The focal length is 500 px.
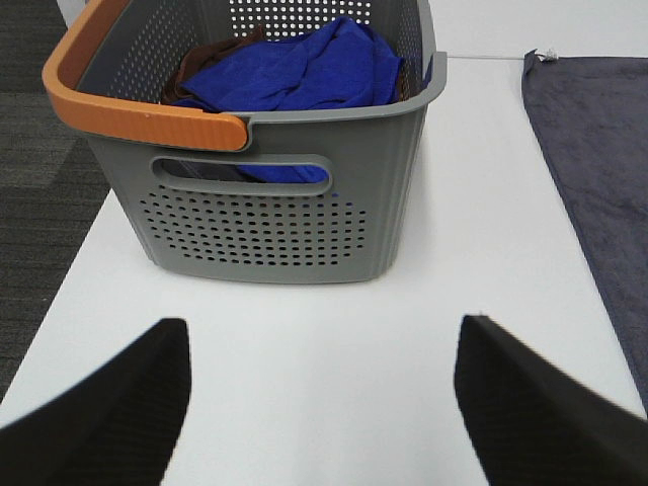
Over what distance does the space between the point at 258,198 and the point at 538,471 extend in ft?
0.927

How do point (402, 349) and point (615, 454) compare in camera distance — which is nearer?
point (615, 454)

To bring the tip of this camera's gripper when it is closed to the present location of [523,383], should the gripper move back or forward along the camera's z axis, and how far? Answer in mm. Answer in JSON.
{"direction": "back", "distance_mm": 33}

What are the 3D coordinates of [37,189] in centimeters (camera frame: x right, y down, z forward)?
(-86.0, -9.4, 152.8)

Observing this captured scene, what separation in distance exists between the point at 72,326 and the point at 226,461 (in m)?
0.177

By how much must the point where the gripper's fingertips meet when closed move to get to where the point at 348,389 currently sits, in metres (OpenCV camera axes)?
(0.020, 0.095, 0.257)

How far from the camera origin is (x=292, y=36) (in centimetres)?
62.7

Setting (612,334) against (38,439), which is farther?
(612,334)

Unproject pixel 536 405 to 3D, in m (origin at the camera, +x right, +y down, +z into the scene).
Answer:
(0.035, 0.030, 0.083)

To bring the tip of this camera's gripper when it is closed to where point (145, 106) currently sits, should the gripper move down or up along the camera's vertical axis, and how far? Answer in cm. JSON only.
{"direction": "up", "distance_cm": 9.8}

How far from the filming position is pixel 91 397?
0.268 ft

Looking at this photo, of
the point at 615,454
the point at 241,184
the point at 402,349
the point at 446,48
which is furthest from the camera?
the point at 446,48

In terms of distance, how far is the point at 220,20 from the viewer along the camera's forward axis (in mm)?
617

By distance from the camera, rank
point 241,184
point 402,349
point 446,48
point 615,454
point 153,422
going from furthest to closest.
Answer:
point 446,48
point 402,349
point 241,184
point 153,422
point 615,454

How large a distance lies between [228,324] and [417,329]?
0.513 ft

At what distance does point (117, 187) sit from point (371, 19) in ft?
1.246

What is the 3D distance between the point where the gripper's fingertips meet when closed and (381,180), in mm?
228

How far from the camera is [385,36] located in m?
0.593

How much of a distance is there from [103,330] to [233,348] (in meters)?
0.110

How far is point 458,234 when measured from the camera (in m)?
0.479

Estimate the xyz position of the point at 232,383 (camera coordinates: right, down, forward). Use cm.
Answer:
(-6.8, 12.4, 38.2)

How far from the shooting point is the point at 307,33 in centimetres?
61.5

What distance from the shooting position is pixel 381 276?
1.465ft

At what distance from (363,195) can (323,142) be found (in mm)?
59

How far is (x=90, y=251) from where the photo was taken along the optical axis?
0.470m

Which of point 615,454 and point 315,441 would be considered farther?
point 315,441

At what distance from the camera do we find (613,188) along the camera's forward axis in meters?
0.519
